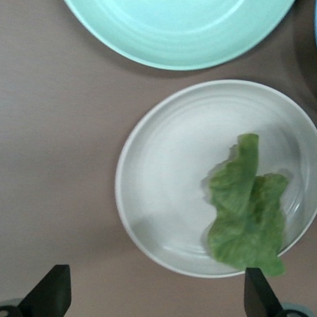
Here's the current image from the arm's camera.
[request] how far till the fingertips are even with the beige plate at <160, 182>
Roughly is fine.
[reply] 131 millimeters
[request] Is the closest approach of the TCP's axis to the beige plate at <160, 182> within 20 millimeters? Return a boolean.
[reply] False
